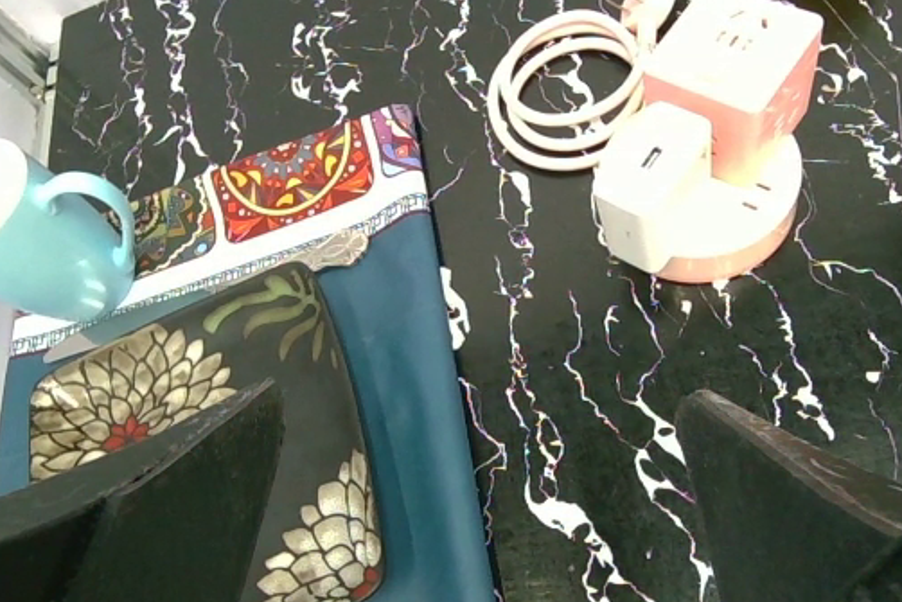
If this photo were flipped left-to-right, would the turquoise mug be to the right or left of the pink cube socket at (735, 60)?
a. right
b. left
a

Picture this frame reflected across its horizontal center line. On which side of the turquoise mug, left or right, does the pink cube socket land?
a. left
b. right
b

